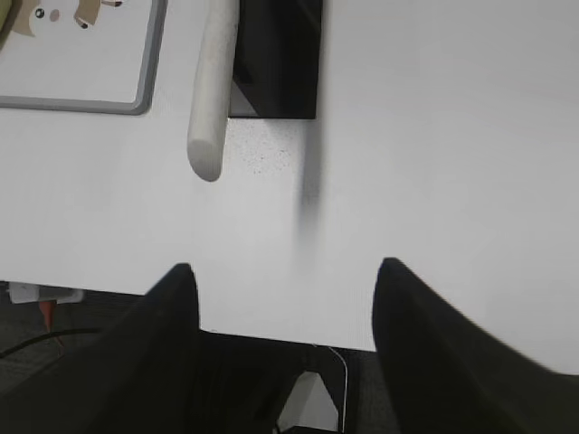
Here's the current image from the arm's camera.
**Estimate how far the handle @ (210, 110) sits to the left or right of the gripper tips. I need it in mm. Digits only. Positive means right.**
-39

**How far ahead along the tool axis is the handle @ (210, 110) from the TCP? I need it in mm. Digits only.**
139

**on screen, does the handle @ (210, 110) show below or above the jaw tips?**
above

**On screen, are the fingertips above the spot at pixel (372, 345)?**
yes

